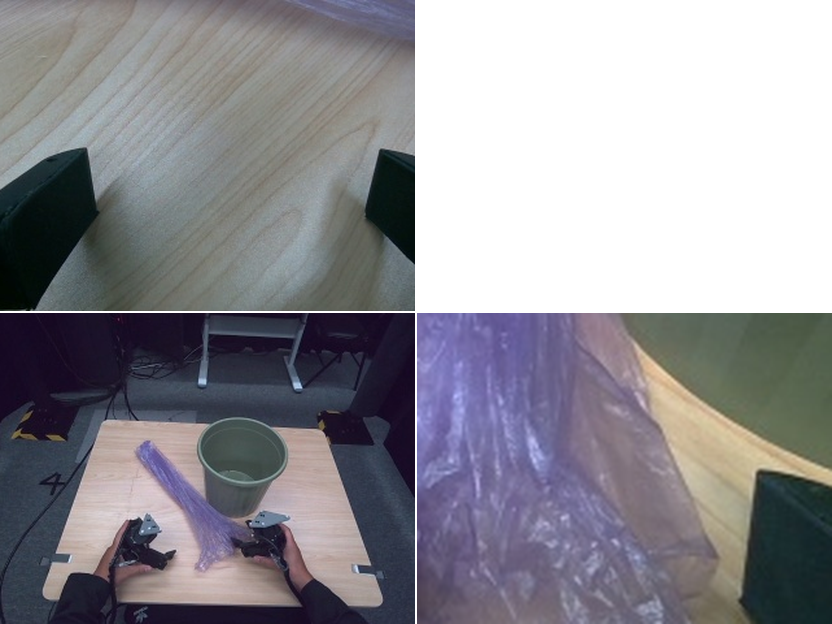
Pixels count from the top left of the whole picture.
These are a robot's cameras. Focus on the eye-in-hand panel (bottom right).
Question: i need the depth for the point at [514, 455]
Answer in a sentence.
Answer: The point at [514, 455] lies at roughly 9.6 cm from the camera.

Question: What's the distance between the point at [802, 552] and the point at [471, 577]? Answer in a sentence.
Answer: The point at [802, 552] and the point at [471, 577] sit about 4.4 cm from each other.

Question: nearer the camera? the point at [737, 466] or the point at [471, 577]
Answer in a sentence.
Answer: The point at [737, 466] and the point at [471, 577] differ in depth, and the closer of them is the point at [471, 577].

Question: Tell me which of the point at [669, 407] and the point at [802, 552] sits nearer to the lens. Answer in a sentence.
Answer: Of the point at [669, 407] and the point at [802, 552], nearest the camera position is the point at [802, 552].

